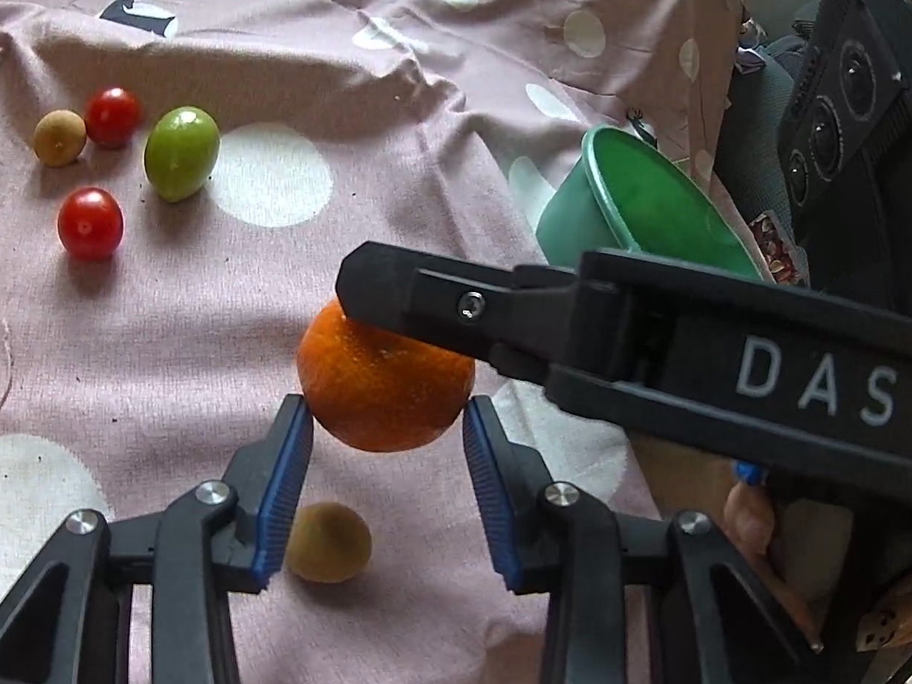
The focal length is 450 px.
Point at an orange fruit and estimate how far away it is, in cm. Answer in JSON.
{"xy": [377, 389], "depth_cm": 10.5}
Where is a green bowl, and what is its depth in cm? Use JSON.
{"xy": [623, 195], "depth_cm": 30.8}
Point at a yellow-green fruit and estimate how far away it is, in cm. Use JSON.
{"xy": [328, 549], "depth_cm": 11.6}
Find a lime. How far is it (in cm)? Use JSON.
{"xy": [184, 142], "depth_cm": 16.9}
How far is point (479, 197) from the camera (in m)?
0.24
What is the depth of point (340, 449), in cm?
15.7
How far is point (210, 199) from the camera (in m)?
0.19
